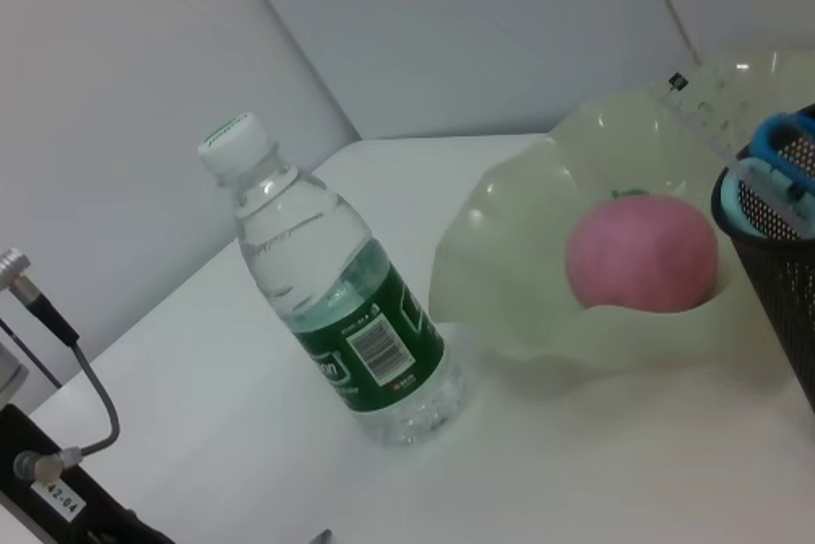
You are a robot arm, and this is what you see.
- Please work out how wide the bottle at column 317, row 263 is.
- Maybe 6 cm.
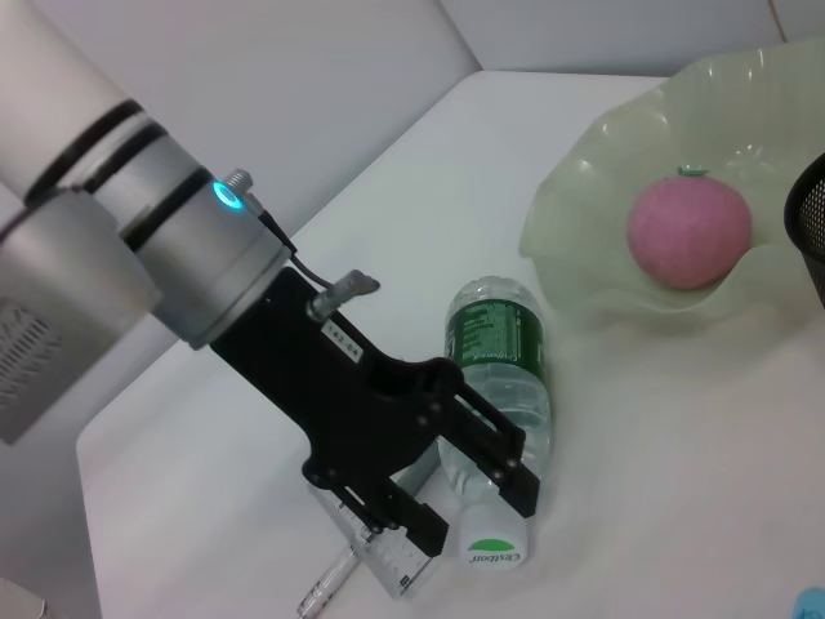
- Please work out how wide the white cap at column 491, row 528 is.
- Maybe 3 cm.
